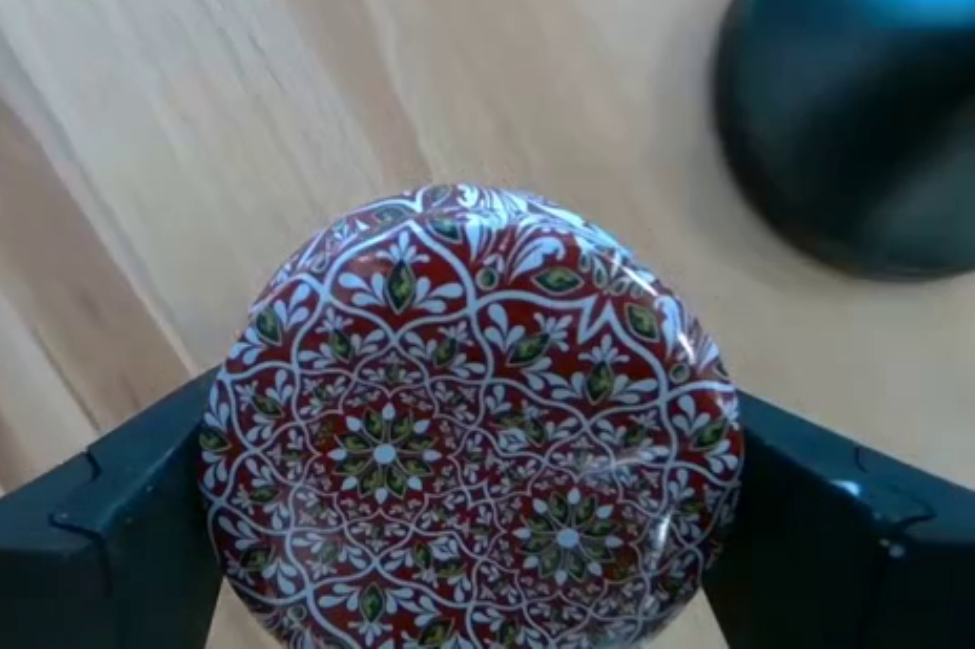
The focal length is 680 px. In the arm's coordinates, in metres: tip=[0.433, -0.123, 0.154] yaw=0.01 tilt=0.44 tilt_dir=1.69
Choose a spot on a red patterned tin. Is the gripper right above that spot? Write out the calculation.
Red patterned tin: pixel (471, 425)
Spot straight below the gripper: (461, 387)
Gap right in the picture ≈ -0.001 m
Gap up in the picture ≈ -0.001 m
Picture right, in the arm's axes = (cos(yaw), sin(yaw)) = (cos(0.01), sin(0.01)) = (1.000, 0.010)
Picture up, in the arm's axes = (-sin(yaw), cos(yaw)) = (-0.010, 1.000)
Move = gap right · picture right + gap up · picture up = -0.001 · (1.000, 0.010) + (-0.001) · (-0.010, 1.000) = (-0.001, -0.001) m
New position = tip + move = (0.433, -0.123) + (-0.001, -0.001) = (0.432, -0.124) m
Length of the move = √((-0.001)² + (-0.001)²) = 0.001 m
Lined up (within 0.02 m)? 0.001 < 0.02, so yes
